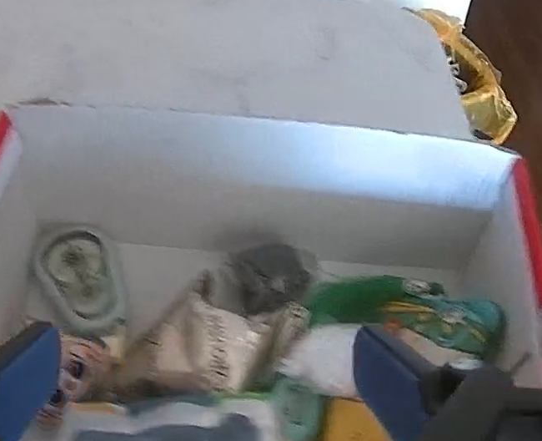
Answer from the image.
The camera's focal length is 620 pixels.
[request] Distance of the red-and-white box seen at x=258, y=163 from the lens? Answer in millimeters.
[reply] 335 mm
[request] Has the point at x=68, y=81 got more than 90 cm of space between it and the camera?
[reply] no
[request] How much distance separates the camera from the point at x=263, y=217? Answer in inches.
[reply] 14.4 in
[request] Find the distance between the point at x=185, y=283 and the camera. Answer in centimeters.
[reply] 37.6 cm
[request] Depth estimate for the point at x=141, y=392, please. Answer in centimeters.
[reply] 30.5 cm
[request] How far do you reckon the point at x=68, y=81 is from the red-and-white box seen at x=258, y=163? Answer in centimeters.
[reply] 23.5 cm
